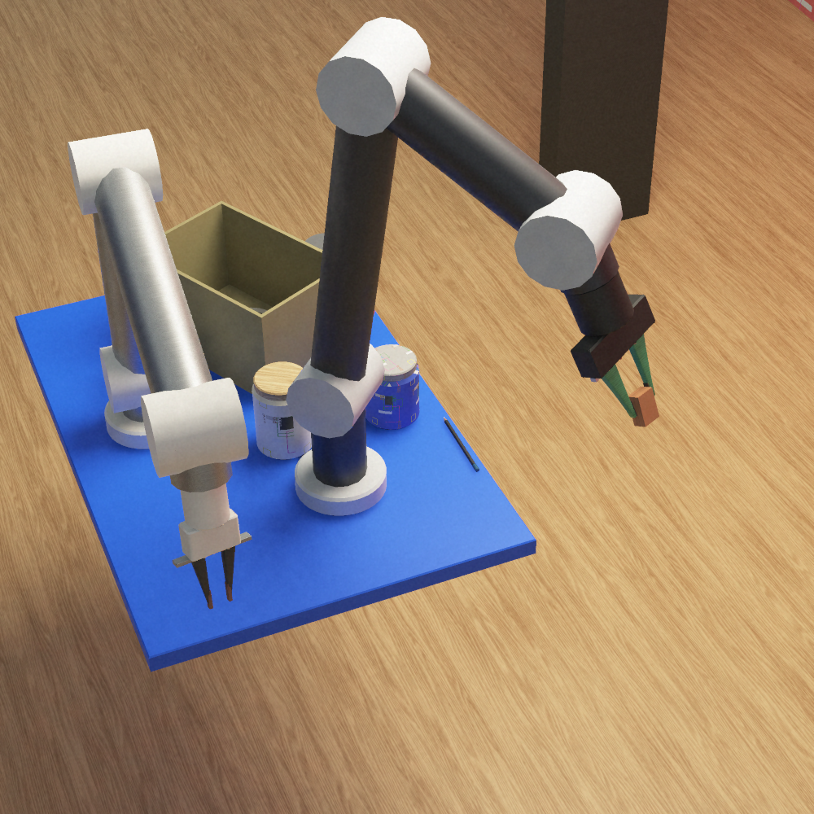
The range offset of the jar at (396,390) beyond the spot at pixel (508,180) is 1.7 feet.
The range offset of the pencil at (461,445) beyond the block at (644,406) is 1.3 feet.
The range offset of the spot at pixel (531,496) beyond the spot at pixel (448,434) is 3.2 feet.
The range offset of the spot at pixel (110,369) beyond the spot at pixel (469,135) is 1.6 feet.
